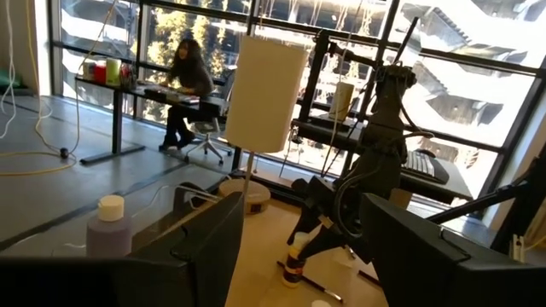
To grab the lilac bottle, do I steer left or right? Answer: left
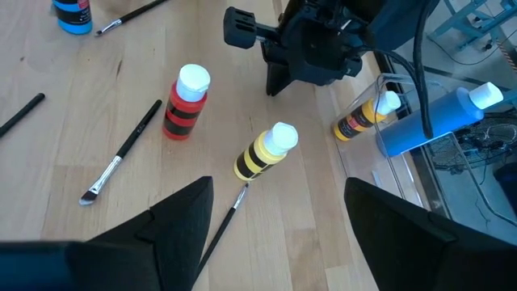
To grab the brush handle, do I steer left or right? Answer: left
